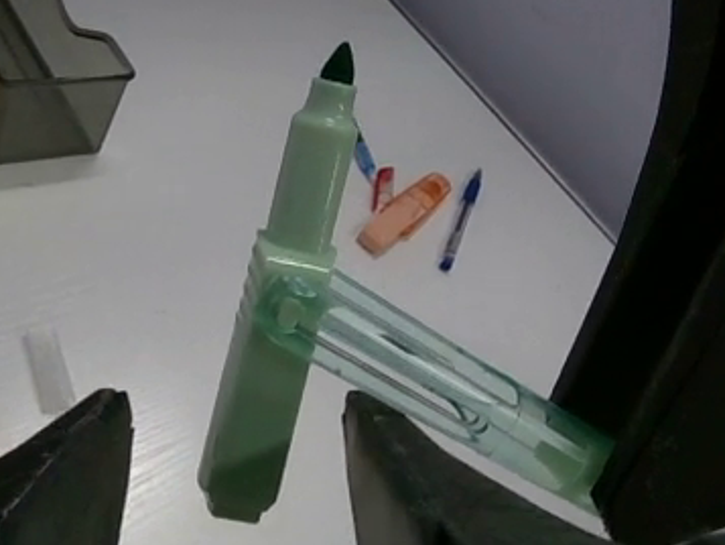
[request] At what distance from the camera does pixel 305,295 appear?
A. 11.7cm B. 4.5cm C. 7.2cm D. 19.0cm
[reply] A
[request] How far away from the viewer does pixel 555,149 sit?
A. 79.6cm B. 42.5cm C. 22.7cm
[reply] A
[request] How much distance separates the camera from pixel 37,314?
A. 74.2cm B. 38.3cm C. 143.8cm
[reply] B
